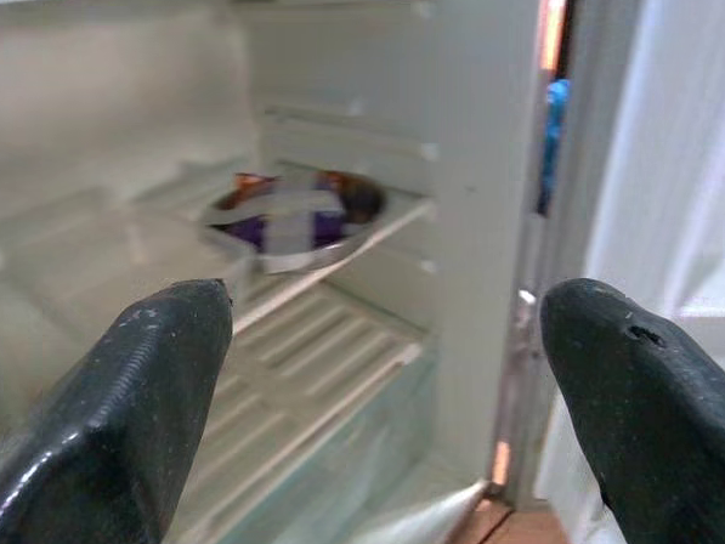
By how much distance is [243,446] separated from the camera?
454 mm

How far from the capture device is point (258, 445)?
454 millimetres

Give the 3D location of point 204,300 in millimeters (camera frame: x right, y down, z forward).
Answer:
(-29, 5, 90)

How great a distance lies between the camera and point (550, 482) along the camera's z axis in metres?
0.59

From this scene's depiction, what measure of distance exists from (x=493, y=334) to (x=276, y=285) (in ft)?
0.89

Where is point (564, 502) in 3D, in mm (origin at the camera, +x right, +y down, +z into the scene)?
(228, 261, 560)

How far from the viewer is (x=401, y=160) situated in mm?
492

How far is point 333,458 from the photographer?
19.94 inches

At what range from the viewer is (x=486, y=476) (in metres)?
0.68

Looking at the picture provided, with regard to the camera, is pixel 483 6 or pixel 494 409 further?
pixel 494 409

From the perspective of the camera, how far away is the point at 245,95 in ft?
1.90

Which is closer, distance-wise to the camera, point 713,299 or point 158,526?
point 158,526

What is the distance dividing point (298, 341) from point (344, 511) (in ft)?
0.70

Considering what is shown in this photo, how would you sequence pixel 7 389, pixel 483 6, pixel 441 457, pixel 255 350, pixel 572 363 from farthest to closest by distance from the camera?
pixel 441 457 > pixel 255 350 > pixel 483 6 > pixel 7 389 > pixel 572 363

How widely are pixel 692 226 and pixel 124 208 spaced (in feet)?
1.63

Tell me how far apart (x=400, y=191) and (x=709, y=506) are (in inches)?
18.09

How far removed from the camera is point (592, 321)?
8.5cm

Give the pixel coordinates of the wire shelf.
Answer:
(315, 276)
